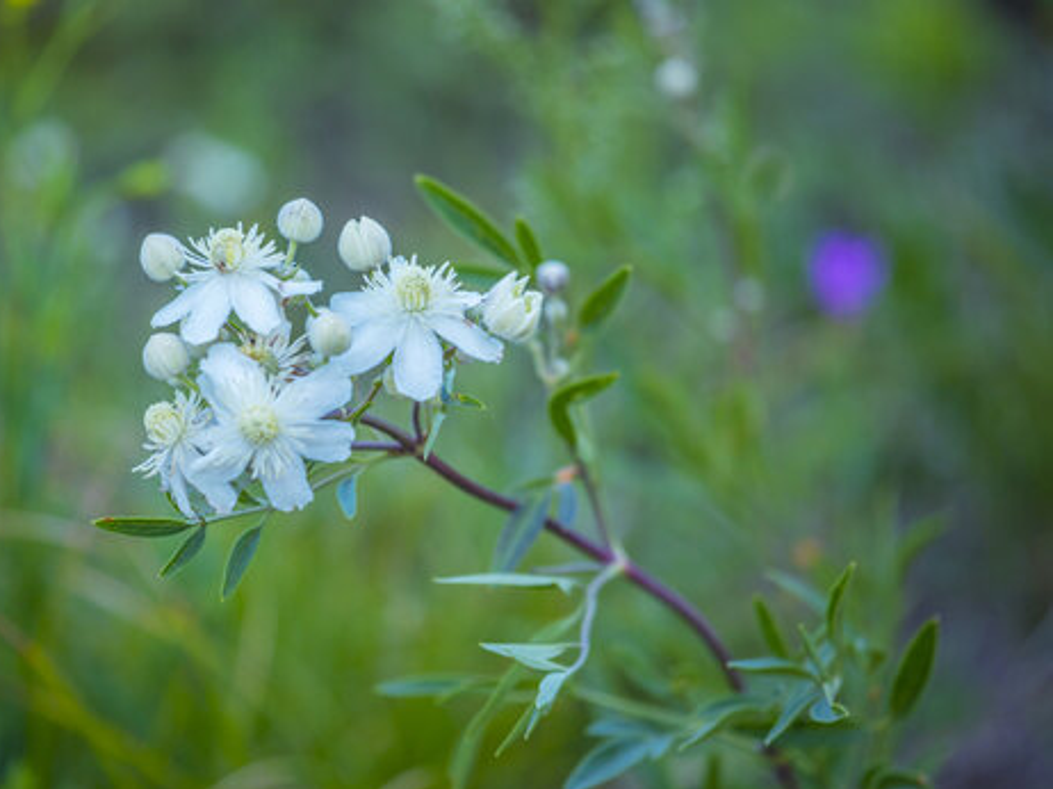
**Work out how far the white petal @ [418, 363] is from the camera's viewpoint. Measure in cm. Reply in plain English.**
Close to 18.9 cm.

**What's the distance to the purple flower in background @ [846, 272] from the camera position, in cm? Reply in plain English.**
I'd say 37.4 cm.

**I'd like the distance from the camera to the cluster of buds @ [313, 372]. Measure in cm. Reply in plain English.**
I'd say 19.0 cm.

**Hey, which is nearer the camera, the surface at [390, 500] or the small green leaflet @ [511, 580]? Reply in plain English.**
The small green leaflet @ [511, 580] is the nearer one.

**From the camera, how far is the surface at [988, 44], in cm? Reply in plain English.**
The surface at [988, 44] sits about 47.7 cm away.

